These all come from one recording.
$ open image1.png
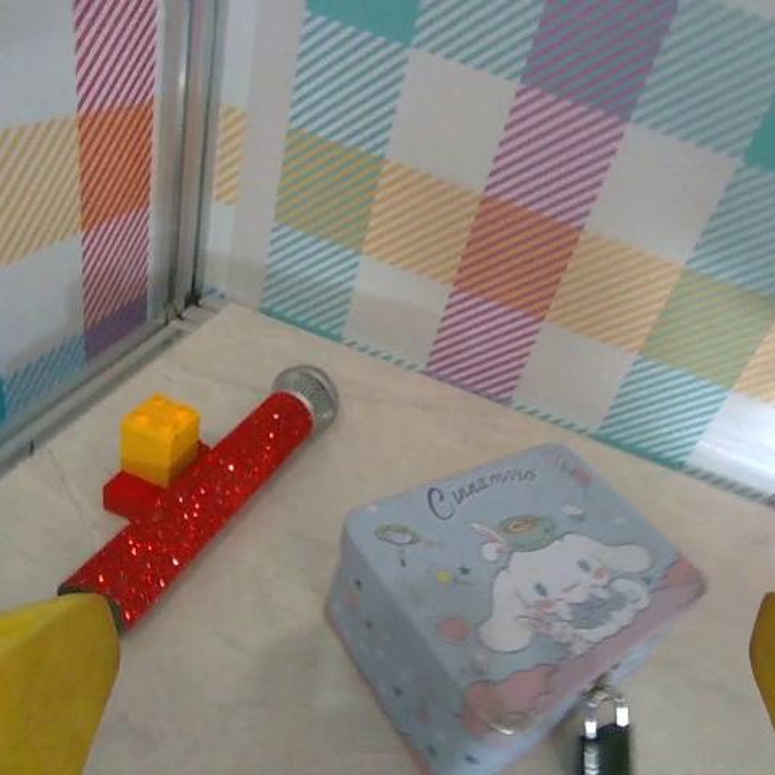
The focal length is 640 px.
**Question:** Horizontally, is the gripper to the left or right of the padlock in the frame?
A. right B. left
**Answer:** B

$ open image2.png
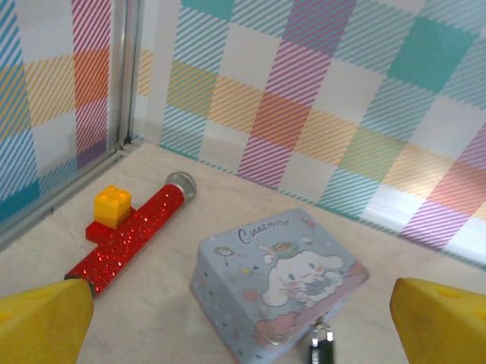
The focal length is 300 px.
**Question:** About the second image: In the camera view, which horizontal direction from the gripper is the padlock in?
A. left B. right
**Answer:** B

